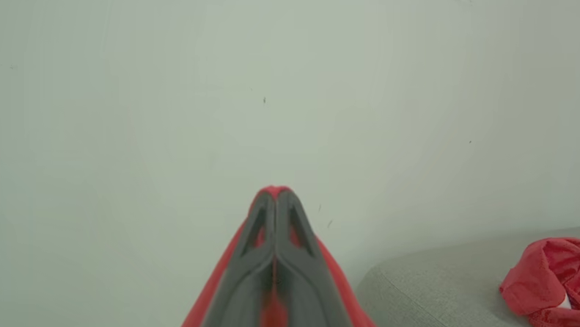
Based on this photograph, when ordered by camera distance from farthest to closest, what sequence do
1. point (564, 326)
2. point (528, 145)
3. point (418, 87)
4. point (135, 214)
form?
point (528, 145), point (418, 87), point (135, 214), point (564, 326)

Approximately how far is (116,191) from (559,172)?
1.273 meters

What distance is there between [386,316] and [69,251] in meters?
0.550

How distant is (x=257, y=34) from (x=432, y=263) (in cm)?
52.5

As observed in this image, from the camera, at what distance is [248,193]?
0.675 meters

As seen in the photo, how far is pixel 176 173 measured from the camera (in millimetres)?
606

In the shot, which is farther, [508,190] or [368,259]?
[508,190]

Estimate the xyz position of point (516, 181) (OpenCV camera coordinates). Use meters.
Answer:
(0.660, 0.055, 1.048)

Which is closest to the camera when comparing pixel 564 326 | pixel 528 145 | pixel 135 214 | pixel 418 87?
pixel 564 326

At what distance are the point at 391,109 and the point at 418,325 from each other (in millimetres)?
434

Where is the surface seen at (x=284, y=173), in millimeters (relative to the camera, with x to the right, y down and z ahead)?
(-8, 21, 701)

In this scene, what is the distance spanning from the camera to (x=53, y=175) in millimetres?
522

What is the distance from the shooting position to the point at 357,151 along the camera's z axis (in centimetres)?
76.6

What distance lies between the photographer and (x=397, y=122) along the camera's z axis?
794 mm

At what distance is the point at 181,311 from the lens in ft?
2.210

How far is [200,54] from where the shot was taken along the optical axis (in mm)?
580

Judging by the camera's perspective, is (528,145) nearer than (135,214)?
No

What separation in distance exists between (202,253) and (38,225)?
278mm

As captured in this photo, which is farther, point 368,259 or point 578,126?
point 578,126

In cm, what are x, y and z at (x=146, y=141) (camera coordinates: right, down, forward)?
(-23.2, -3.5, 57.2)

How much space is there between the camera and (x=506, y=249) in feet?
2.435

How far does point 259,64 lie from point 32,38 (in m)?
0.336

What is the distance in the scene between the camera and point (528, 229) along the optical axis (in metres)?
1.143
